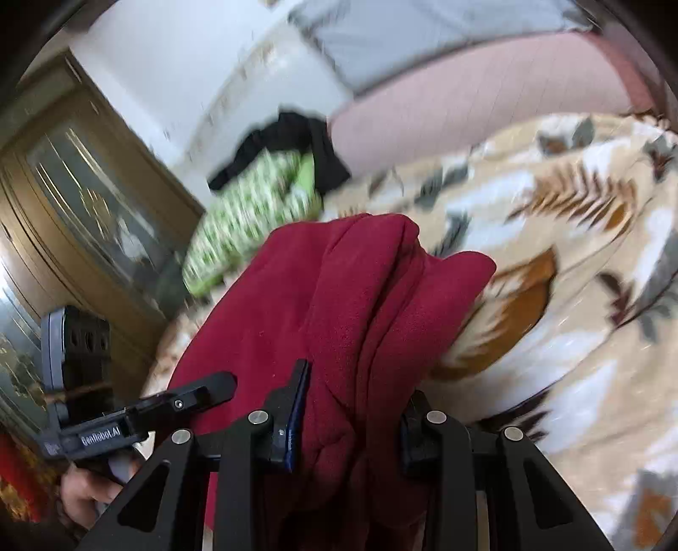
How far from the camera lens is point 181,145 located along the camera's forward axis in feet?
3.149

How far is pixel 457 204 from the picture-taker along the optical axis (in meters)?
0.294

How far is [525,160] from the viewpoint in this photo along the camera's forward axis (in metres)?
0.267

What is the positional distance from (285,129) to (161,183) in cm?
89.7

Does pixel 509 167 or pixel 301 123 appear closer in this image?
pixel 509 167

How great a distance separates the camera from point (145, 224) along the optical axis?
3.117 ft

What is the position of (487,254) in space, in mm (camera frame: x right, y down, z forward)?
(142, -45, 223)

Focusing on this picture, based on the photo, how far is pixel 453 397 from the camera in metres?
0.156

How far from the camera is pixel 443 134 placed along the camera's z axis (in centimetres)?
35.7

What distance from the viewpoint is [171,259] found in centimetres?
106.7

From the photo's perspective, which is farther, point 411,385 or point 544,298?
point 544,298

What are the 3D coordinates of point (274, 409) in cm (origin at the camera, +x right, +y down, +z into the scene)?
(-2.3, 3.8, 8.4)

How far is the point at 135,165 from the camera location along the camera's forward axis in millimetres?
857

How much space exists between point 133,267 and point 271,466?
4.229 feet

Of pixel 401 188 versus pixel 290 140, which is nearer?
pixel 401 188

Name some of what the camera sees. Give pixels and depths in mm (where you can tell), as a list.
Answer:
- pink headboard [466, 102]: 303 mm
- black garment [297, 136]: 538 mm
- wooden glass-front cabinet [85, 191]

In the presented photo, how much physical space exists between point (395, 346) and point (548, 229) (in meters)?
0.220

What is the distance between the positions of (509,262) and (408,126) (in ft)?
1.108
